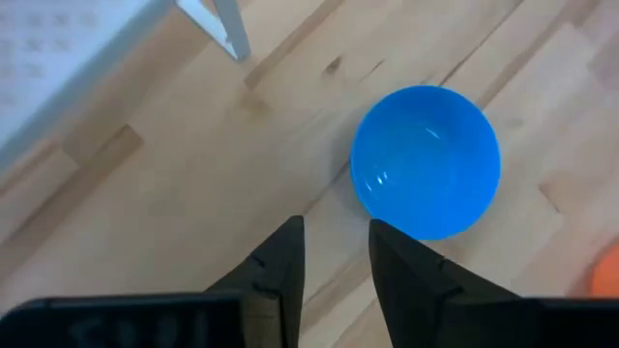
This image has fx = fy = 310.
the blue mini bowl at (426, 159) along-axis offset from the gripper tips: 17.3 centimetres
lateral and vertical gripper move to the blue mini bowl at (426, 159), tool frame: right: 9.2 centimetres and down: 2.6 centimetres
